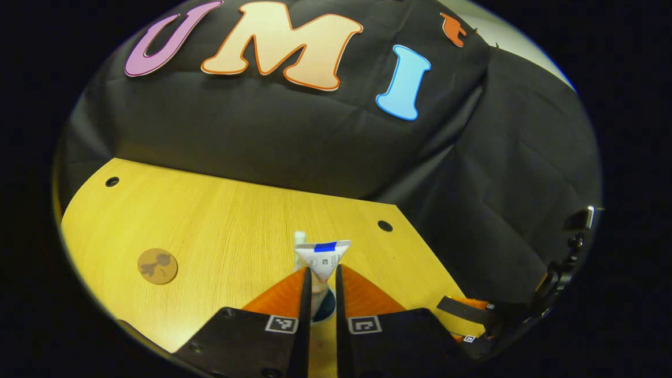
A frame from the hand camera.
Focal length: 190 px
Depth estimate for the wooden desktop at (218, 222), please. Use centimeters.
34.1cm.
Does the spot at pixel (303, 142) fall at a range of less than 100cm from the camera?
Yes.
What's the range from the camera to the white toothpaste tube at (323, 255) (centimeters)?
13.7cm.
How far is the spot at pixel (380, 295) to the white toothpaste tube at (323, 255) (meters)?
0.058m.
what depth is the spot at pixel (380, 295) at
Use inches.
3.7in.
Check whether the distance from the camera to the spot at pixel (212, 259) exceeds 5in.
Yes.
